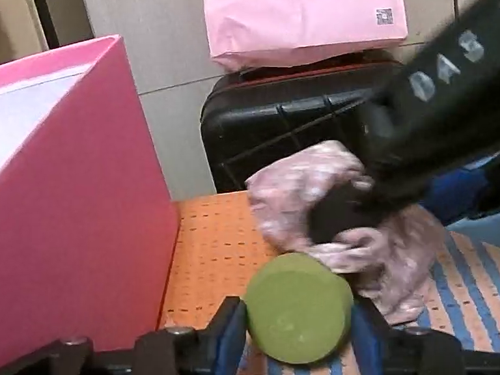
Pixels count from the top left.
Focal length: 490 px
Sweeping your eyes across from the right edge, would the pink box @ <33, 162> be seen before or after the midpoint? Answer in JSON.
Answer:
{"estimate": "after"}
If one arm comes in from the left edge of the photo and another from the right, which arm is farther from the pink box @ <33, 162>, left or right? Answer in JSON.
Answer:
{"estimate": "right"}
